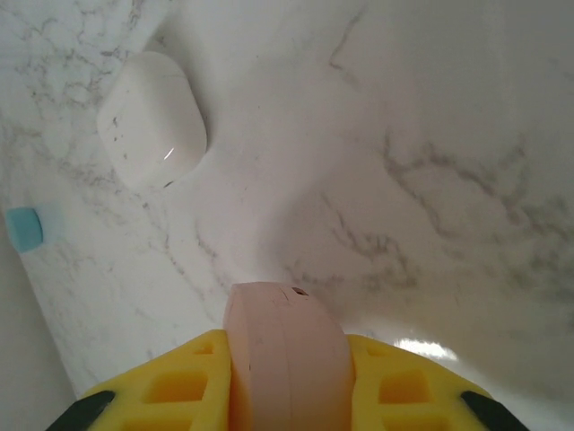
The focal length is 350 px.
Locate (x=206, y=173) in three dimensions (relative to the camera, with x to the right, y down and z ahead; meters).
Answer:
(-0.033, -0.017, 0.141)

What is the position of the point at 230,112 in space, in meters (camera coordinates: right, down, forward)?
(-0.020, -0.035, 0.120)

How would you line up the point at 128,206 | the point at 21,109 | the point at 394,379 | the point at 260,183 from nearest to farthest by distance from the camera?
the point at 394,379 < the point at 260,183 < the point at 128,206 < the point at 21,109

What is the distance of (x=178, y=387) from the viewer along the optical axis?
0.219ft

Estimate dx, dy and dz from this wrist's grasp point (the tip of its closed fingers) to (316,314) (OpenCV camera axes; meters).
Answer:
(0.005, -0.013, -0.012)

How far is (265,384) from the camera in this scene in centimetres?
6.7

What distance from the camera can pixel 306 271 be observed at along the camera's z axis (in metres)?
0.12

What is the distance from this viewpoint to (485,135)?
7.0cm

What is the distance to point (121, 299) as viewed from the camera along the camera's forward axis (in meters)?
0.27

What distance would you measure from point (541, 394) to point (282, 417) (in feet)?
0.19

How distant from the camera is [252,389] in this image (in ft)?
0.21

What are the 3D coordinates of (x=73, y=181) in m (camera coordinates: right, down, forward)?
(-0.165, -0.026, 0.267)

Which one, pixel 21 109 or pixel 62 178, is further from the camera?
pixel 21 109

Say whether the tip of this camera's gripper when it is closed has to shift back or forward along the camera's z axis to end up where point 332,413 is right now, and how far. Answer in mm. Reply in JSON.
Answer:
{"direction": "back", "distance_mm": 37}

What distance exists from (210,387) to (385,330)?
5.7 cm

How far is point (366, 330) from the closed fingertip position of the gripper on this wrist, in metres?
0.03

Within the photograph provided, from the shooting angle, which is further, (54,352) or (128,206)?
(54,352)

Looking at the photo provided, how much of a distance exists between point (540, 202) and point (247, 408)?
6.6 cm

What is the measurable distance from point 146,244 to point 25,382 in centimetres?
62.7

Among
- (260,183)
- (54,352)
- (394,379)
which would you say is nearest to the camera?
(394,379)

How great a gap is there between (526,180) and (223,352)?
0.238 feet

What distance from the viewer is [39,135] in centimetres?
29.6

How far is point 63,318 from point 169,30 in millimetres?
487

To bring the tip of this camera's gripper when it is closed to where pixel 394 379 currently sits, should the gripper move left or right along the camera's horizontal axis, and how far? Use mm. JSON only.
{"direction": "right", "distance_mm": 20}

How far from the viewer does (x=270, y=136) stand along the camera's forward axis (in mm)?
110

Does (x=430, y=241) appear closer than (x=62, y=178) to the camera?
Yes

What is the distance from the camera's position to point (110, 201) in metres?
0.22
